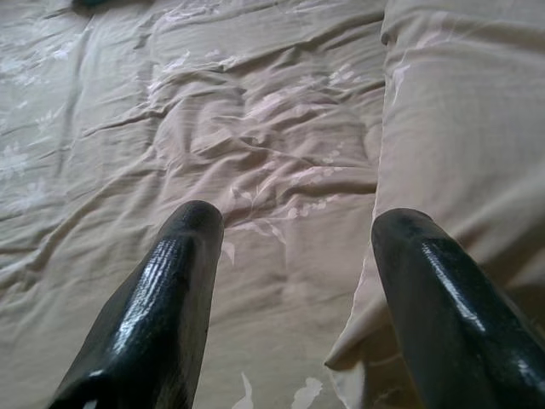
In this image, the depth of pixel 427,64 is roughly thirty-six centimetres.
In this image, the depth of pixel 58,48 is roughly seventy-five centimetres.
In this image, the depth of pixel 161,250 is roughly seven centimetres.
In this image, the depth of pixel 220,98 is roughly fifty-five centimetres.
In this image, the depth of pixel 391,28 is roughly forty-eight centimetres.
In this image, the depth of pixel 342,245 is roughly thirty-six centimetres.
